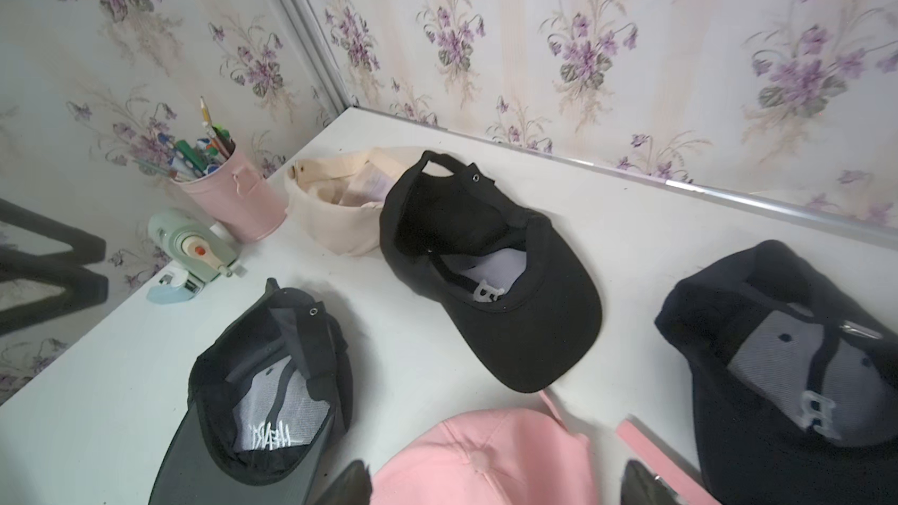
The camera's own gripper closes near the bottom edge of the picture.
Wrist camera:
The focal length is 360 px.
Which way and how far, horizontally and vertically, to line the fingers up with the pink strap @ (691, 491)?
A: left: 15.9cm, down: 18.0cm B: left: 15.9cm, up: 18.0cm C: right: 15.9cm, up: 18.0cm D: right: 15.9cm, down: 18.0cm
D
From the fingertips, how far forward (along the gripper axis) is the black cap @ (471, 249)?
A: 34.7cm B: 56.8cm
A
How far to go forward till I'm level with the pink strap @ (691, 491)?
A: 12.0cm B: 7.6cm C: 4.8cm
A
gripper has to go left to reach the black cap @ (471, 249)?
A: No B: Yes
B
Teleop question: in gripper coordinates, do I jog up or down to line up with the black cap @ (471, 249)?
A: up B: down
B
